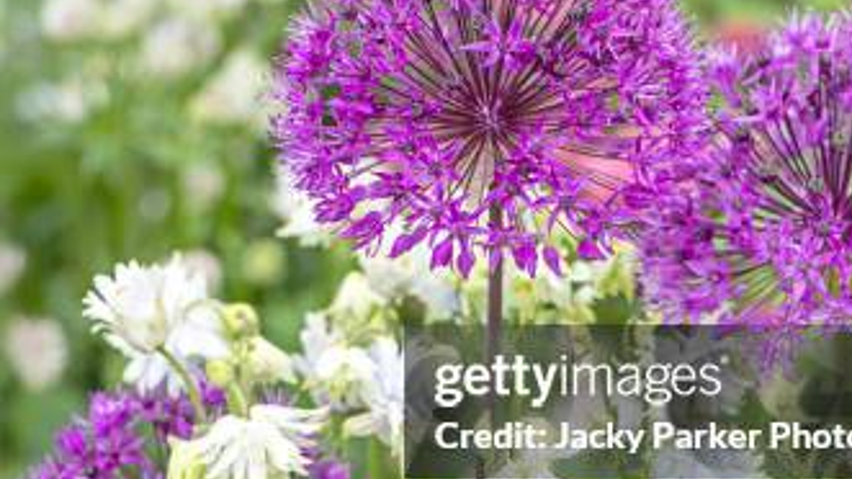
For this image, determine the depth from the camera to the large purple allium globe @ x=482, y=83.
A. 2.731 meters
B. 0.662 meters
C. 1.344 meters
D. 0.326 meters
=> B
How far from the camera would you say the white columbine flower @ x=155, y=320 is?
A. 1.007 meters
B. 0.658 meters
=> B
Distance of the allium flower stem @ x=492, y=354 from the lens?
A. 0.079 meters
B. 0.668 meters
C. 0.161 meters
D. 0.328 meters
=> B
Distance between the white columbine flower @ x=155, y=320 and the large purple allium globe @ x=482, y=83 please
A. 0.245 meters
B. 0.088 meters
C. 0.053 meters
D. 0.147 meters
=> B
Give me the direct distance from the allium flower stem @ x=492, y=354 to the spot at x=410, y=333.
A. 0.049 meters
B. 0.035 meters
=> A
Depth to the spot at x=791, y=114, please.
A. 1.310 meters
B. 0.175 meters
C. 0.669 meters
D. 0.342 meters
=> C
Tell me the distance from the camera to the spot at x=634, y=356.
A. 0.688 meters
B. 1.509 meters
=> A
